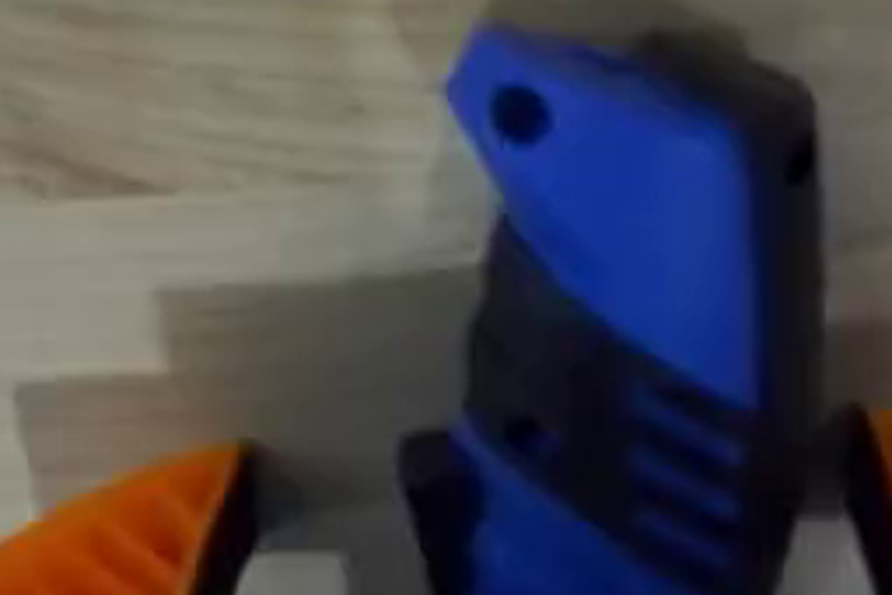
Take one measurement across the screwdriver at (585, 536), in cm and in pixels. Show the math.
Physical size ~ 5.2 cm
Opposite edges: (413, 515), (784, 561)
Apparent size = sqrt((784 - 413)**2 + (561 - 515)**2) = 374 px
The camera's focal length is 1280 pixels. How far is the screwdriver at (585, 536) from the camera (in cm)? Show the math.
Depth = focal length * physical size / apparent size = 1280 * 5.2 / 374 = 17.8 cm
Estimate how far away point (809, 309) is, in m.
0.166
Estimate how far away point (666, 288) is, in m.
0.154
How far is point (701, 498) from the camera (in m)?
0.166
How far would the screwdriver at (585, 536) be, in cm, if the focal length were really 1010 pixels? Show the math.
Depth = focal length * physical size / apparent size = 1010 * 5.2 / 374 = 14.0 cm
